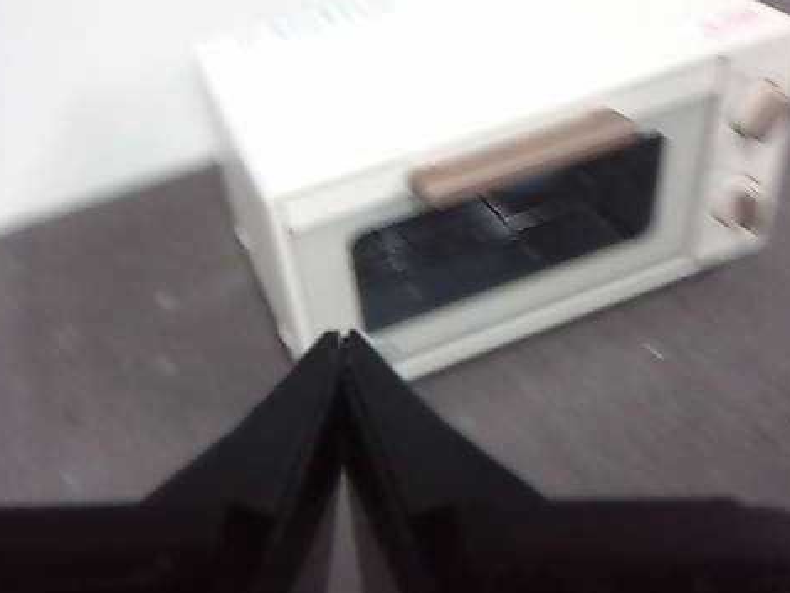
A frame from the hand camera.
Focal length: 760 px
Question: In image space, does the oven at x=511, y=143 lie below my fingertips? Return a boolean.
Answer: False

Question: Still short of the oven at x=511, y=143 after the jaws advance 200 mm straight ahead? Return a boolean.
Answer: True

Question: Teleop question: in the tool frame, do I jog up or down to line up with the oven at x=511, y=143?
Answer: Down

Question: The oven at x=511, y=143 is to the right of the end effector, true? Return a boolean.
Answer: True

